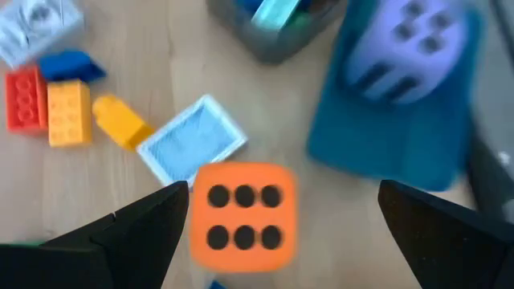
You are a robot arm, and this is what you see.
**How wide must the gripper open to fit around the orange spotted die at (243, 205)?
[A] 122 mm
[B] 77 mm
[C] 194 mm
[D] 307 mm**
B

